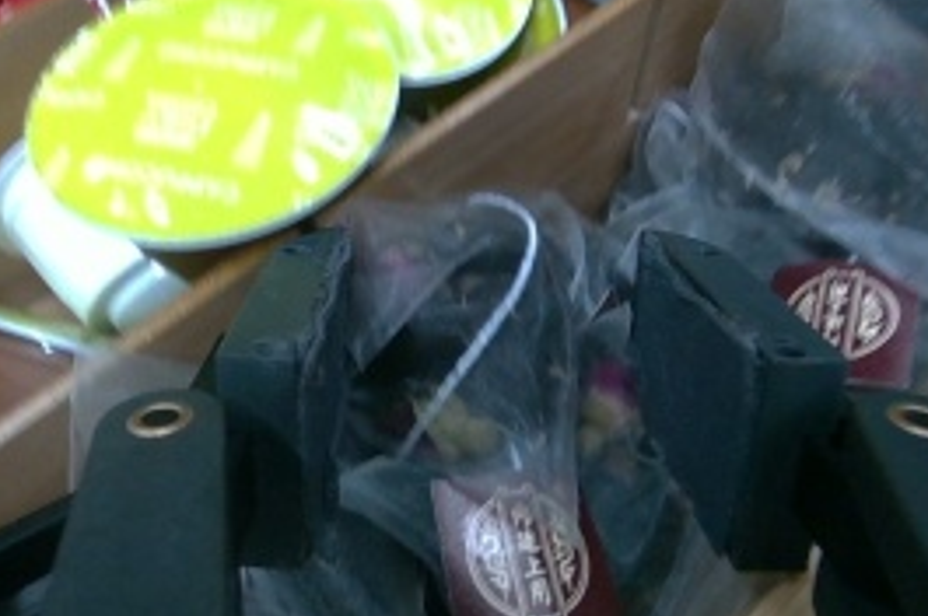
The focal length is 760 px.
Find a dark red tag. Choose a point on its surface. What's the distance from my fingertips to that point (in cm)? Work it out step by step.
Where the fingertips would meet: pixel (486, 281), depth ≈ 11.2 cm
Dark red tag: pixel (856, 306), depth ≈ 10.3 cm
Forward = object depth - fingertip depth = 10.3 - 11.2 = -0.9 cm
Right of the fingertips ≈ 4.9 cm
Down from the fingertips ≈ 0.3 cm
Total distance = sqrt(forward^2 + right^2 + down^2) = sqrt((-0.9)^2 + 4.9^2 + 0.3^2) = 5.0 cm
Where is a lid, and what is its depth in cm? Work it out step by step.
Pixel: (211, 106)
Edge pixels: (37, 169), (390, 52)
Apparent size = sqrt((390 - 37)^2 + (169 - 52)^2) = 372 px
Physical size ≈ 5.1 cm
Distance from the camera = focal length * physical size / apparent size = 760 * 5.1 / 372 = 10.4 cm
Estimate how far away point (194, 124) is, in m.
0.104
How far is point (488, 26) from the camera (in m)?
0.136
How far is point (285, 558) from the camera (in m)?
0.069
